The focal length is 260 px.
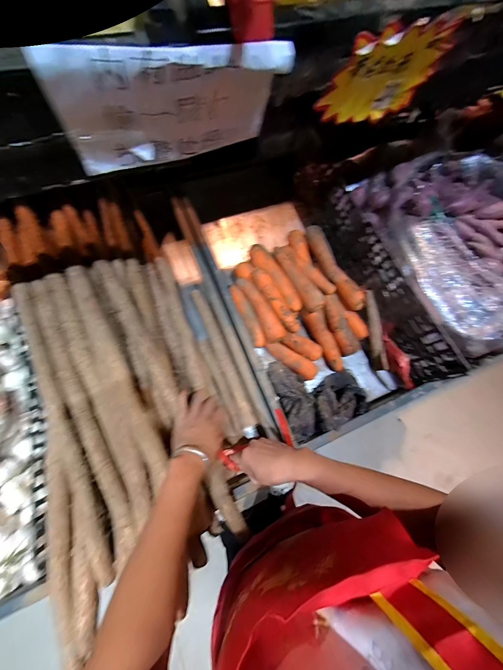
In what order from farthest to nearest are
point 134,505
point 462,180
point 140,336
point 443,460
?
point 443,460 → point 462,180 → point 140,336 → point 134,505

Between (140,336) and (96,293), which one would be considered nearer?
(140,336)

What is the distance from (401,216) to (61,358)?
0.76 metres

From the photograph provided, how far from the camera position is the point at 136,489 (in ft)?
1.29

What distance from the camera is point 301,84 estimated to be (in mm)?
300

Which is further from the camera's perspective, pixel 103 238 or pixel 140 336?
pixel 103 238

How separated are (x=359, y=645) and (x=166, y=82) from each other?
17.86 inches

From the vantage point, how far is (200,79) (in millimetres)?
231

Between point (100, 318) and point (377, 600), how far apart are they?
512mm

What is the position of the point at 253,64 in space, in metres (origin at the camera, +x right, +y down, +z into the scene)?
(0.001, -0.241, 0.230)

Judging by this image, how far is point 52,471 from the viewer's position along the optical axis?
433 mm

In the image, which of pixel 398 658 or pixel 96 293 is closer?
pixel 398 658

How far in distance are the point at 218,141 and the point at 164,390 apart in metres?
0.38

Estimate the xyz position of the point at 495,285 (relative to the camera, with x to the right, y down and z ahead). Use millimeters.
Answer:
(521, -107, 552)

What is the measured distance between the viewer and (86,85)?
0.20 metres

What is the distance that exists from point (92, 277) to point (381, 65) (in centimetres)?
57.0

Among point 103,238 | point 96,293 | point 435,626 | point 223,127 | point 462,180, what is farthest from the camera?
point 462,180

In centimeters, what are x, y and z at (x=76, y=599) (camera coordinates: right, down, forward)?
(-25.5, 38.7, 37.8)

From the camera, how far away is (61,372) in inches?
18.51

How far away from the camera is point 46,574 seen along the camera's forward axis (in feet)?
1.30

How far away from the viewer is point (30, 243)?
1.792ft

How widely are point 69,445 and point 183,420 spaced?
201mm

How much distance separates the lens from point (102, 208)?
0.61m
